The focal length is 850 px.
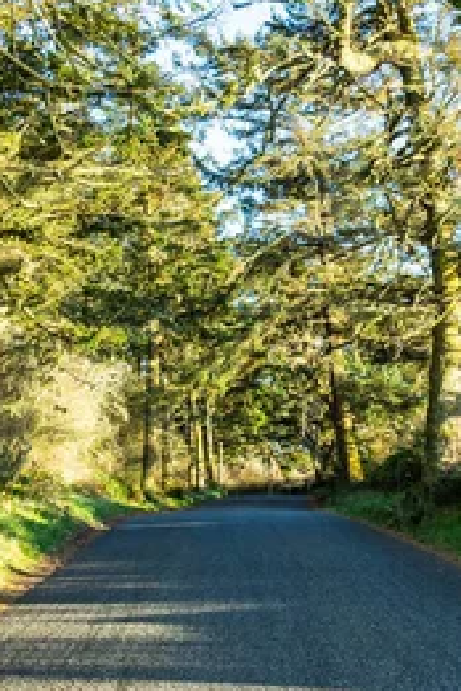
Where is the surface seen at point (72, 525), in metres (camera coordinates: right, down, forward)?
(-3.21, 3.70, 17.21)

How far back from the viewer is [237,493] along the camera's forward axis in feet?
157

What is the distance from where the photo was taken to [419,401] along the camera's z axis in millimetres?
29480

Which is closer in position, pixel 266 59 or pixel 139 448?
pixel 266 59

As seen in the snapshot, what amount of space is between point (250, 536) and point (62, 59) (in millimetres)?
7543

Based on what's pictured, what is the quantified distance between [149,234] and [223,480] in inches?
1598

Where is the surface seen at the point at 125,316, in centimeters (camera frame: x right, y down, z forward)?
(-197, -50, 1643)

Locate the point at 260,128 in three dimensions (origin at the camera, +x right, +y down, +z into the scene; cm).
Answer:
(47, -317, 1314)

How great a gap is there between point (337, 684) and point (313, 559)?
523cm

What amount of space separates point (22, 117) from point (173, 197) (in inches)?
107

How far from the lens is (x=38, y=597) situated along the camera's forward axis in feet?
29.5

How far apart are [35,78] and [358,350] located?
10913 millimetres

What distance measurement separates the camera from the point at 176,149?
34.2 feet

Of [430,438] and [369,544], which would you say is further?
[430,438]

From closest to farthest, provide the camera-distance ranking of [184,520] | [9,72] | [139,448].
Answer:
[9,72]
[184,520]
[139,448]

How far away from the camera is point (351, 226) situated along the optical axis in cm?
1619

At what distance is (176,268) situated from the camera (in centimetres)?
2019

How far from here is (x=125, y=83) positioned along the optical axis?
972 centimetres

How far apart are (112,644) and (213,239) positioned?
43.7ft

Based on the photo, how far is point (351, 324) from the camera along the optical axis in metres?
15.7

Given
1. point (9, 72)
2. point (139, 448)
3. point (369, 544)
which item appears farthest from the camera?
point (139, 448)

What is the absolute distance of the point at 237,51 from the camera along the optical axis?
11.1 meters

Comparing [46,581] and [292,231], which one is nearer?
[46,581]
